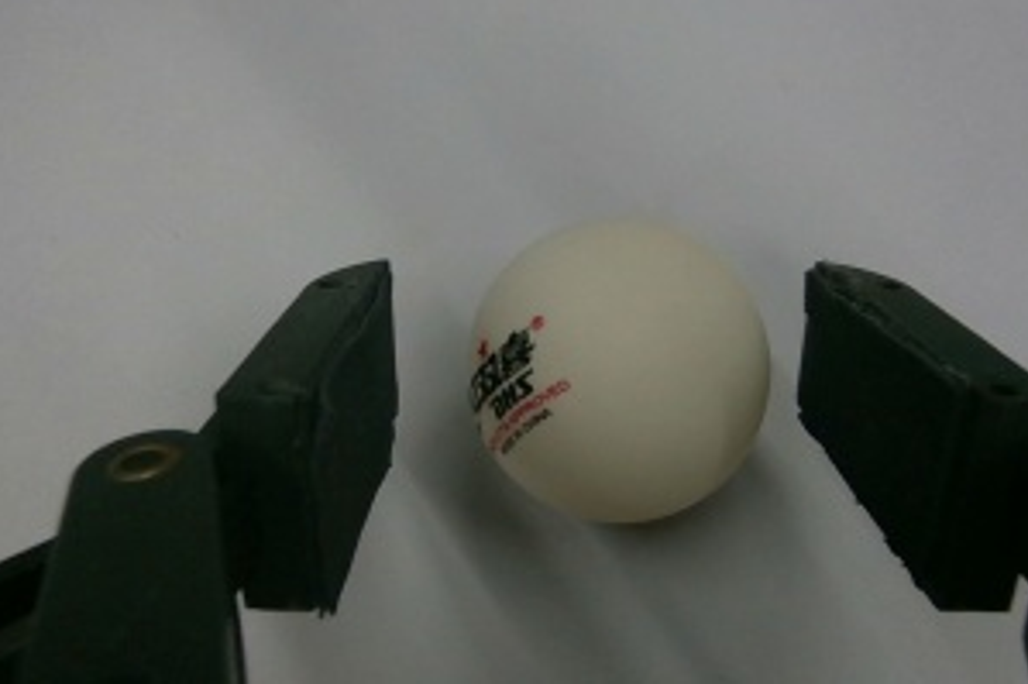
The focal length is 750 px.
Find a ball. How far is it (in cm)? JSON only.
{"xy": [620, 369], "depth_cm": 8.1}
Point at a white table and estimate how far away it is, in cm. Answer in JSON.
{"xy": [930, 49], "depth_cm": 14.9}
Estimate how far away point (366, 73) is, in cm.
13.8
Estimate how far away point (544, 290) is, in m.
0.086
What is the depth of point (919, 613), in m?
0.106
